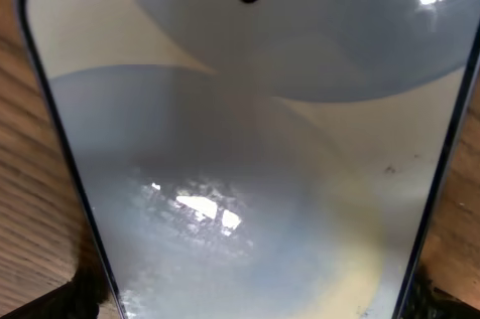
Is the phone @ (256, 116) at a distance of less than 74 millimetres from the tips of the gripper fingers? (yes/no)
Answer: yes
